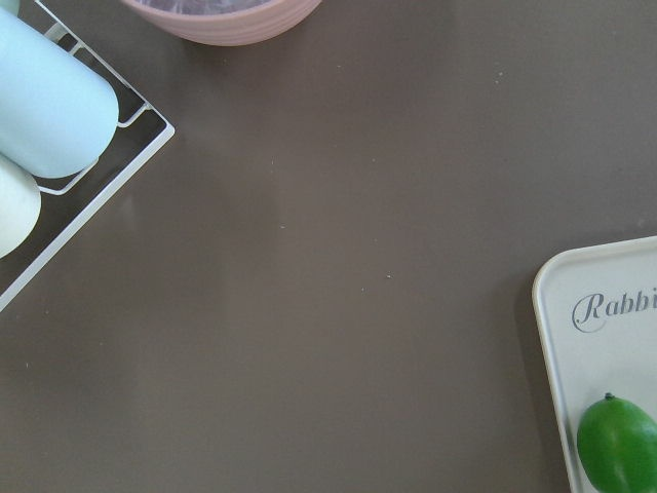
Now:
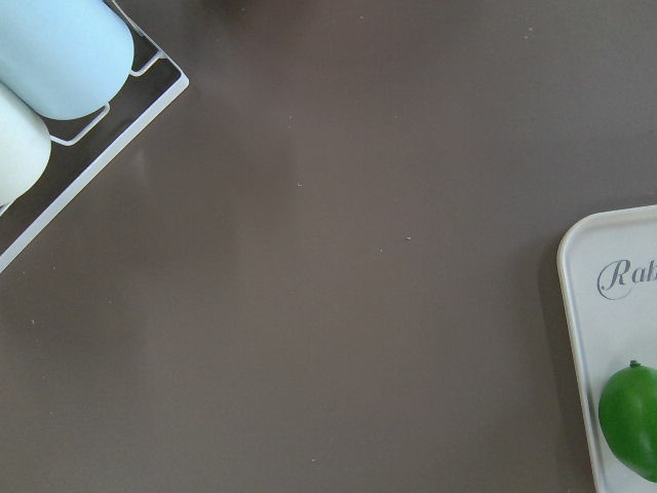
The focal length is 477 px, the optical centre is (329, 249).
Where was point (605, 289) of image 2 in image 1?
[580, 322]
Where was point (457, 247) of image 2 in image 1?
[435, 284]
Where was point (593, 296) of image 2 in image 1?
[569, 329]
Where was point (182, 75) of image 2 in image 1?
[167, 125]
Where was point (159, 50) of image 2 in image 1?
[145, 102]
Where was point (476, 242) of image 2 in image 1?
[454, 279]
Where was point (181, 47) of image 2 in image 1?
[166, 97]
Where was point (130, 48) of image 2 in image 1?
[116, 105]
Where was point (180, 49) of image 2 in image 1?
[165, 99]
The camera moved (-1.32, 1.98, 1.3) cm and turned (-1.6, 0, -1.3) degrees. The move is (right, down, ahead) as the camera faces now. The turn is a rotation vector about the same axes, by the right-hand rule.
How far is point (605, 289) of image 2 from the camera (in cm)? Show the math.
Match in image 1: (580, 322)
Lens distortion: small
Without the rotation = (580, 322) rotated by (1.6, 0, 1.3) degrees = (577, 314)
Parallax in x = 577 - 605 = -28 px
Pixels from centre = 577 - 329 = 248 px
Depth = (focal length * move right - pixels from centre * move ahead) / parallax = (477 * (-1.32) - 248 * 1.3) / (-28) = (-629.64 - 322.4) / (-28) = -952.04 / (-28) = 34.0 cm
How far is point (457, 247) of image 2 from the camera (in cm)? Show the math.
Match in image 1: (435, 284)
Lens distortion: small
Without the rotation = (435, 284) rotated by (1.6, 0, 1.3) degrees = (434, 273)
Parallax in y = 273 - 247 = 26 px
Pixels from centre = 273 - 249 = 24 px
Depth = (focal length * move down - pixels from centre * move ahead) / parallax = (477 * 1.98 - 24 * 1.3) / 26 = (944.46 - 31.2) / 26 = 913.26 / 26 = 35.1 cm
